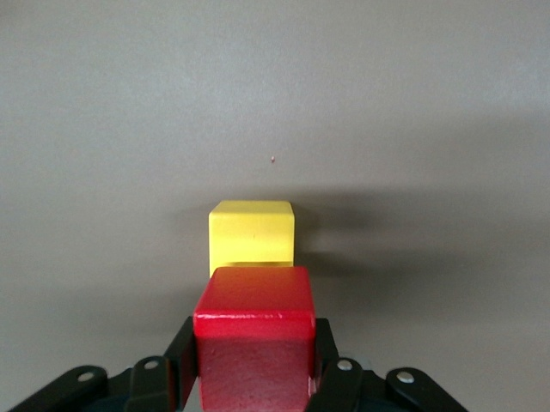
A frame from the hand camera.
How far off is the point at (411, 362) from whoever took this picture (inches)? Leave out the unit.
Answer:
10.3
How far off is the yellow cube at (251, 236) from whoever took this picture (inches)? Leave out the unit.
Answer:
7.3
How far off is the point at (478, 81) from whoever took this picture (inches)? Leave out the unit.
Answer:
8.5
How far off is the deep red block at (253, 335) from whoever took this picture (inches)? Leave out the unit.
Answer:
5.4
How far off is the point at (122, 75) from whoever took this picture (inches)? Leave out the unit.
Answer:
8.4
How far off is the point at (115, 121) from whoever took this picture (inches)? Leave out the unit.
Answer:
8.6
